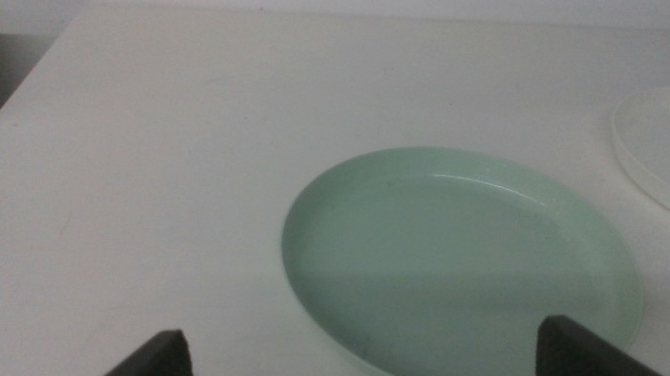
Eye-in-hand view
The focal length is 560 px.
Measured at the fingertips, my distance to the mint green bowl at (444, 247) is 202 millimeters.
